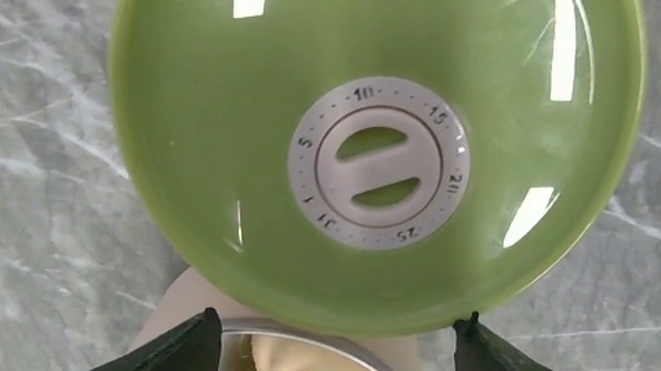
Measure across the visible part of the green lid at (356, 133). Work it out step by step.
Physical span: about 11.2 cm
Edge pixels: (119, 133), (634, 133)
Span in pixels = 634 - 119 = 515 px
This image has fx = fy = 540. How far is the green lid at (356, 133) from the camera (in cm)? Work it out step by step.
Depth = focal length * physical span / span in pixels = 540 * 11.2 / 515 = 11.7 cm
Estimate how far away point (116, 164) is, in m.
0.201
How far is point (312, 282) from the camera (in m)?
0.140
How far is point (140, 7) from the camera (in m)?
0.105
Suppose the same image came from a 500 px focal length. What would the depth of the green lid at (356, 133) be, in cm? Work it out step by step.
Depth = focal length * physical span / span in pixels = 500 * 11.2 / 515 = 10.9 cm
